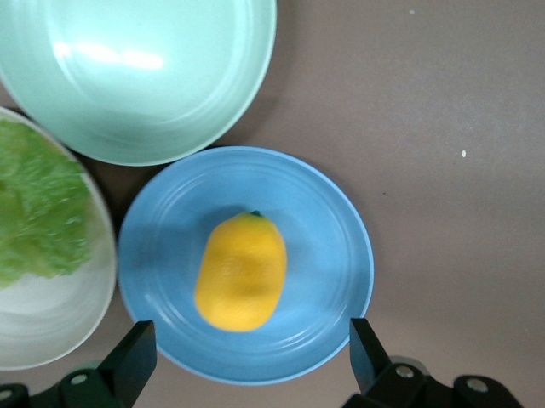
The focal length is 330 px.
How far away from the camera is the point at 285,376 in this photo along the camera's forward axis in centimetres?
27.6

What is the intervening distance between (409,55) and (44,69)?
0.26 meters

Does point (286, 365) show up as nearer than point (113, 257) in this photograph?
No

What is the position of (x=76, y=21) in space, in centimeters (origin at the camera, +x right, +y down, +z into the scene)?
(-14.2, -13.1, 23.3)

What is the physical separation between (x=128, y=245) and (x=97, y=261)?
34 mm

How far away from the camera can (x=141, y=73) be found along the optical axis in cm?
24.1

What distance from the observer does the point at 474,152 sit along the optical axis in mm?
243

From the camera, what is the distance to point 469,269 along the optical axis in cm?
26.4

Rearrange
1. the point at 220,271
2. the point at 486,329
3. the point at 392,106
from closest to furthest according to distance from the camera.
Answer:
1. the point at 220,271
2. the point at 392,106
3. the point at 486,329

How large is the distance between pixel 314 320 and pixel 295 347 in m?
0.03

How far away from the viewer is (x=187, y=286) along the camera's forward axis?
0.28 metres

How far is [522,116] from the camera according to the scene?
0.23 metres

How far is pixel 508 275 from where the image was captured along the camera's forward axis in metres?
0.26

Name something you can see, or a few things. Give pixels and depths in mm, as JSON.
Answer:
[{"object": "blue plate", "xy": [336, 246], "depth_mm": 256}, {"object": "lemon", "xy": [243, 272], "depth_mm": 217}]

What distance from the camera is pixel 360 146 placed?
248 mm

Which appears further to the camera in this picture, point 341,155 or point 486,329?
point 486,329

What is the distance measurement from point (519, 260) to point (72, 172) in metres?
0.35

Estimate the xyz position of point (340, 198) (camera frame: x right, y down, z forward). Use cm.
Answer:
(4.8, -0.5, 23.9)
